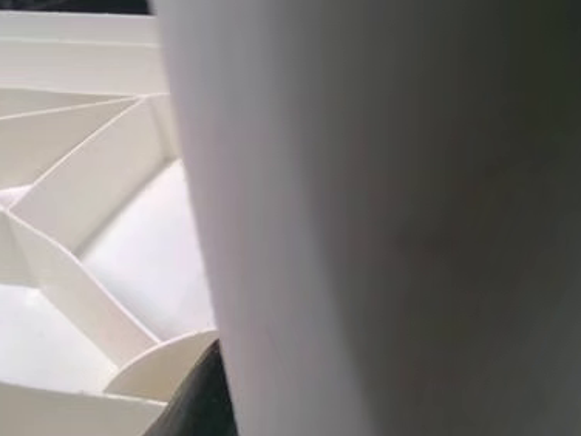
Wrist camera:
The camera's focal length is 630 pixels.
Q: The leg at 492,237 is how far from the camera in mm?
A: 48 mm
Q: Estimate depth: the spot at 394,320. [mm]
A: 52 mm
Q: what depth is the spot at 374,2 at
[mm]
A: 44 mm
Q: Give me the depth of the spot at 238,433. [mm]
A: 63 mm
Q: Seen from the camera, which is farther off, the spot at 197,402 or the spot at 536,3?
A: The spot at 197,402
